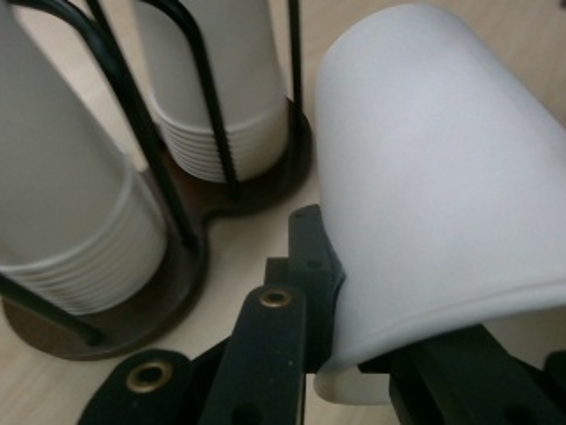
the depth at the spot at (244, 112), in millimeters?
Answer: 193
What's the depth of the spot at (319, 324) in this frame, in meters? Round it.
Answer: 0.08
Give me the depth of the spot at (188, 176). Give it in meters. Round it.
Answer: 0.23
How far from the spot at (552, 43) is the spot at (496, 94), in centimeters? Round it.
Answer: 32
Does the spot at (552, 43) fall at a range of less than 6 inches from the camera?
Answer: No.
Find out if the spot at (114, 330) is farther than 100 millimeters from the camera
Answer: Yes.
